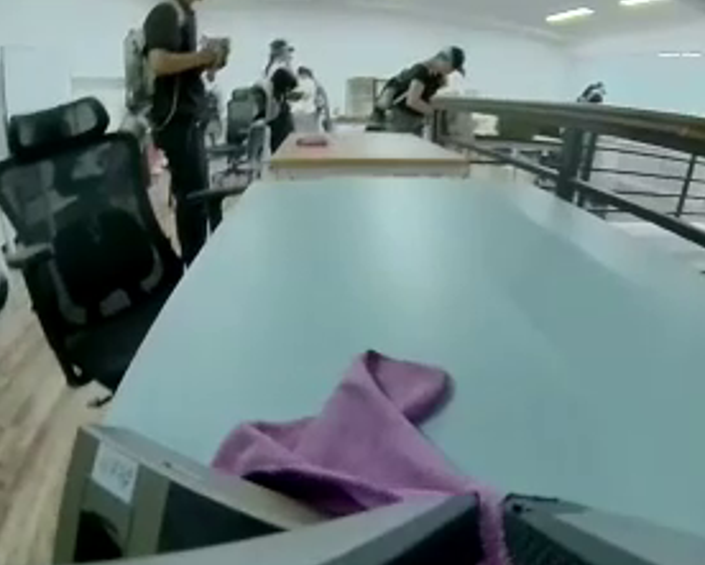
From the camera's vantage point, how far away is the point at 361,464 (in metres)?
0.24

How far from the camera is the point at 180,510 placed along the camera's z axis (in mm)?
132

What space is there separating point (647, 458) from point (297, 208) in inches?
30.62

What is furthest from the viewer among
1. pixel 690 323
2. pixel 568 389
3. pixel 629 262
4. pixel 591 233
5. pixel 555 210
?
pixel 555 210

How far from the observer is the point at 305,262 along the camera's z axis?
593 mm

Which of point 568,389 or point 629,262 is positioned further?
point 629,262

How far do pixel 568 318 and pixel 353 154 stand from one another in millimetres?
1400

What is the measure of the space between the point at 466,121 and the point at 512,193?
1541 mm

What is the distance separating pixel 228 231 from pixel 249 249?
0.11 meters

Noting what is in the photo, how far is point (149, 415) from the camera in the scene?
1.045 feet

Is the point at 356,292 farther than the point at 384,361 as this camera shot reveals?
Yes

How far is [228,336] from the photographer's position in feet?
1.38

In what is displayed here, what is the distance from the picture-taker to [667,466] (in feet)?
0.66

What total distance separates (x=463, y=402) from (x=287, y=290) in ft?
0.93

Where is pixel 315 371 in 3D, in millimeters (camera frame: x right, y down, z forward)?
(-35, 81, 358)

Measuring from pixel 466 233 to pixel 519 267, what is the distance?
16.4 centimetres

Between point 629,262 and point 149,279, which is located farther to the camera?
point 149,279

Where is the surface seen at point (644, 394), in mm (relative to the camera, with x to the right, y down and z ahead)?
(258, 104, 271)

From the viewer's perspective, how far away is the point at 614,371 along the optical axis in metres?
0.30

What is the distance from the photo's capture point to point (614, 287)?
0.47m

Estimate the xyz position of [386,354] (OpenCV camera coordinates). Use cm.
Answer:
(3.2, 6.9, 37.5)

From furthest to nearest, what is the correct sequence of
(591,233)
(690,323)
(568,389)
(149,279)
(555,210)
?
1. (149,279)
2. (555,210)
3. (591,233)
4. (690,323)
5. (568,389)

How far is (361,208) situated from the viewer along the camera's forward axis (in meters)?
0.84
